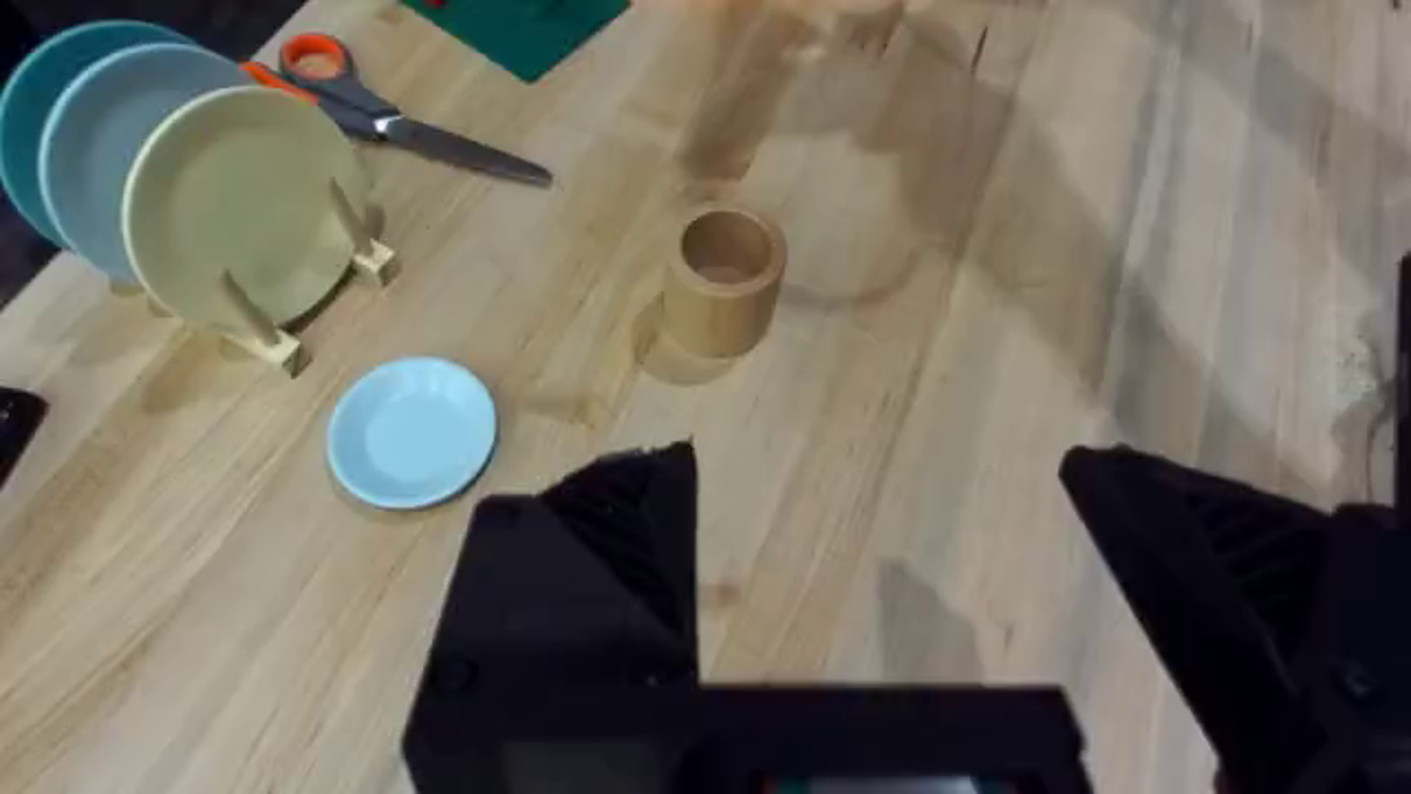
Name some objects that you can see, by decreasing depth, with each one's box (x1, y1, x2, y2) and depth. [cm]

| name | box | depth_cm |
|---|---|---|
| orange handled scissors | [243, 33, 553, 185] | 49.3 |
| wooden cup | [664, 203, 787, 357] | 41.5 |
| small light blue plate | [326, 357, 496, 509] | 39.2 |
| yellow plate | [121, 86, 368, 329] | 35.3 |
| blue plate | [37, 42, 251, 282] | 34.0 |
| black plastic object | [1060, 448, 1411, 794] | 9.2 |

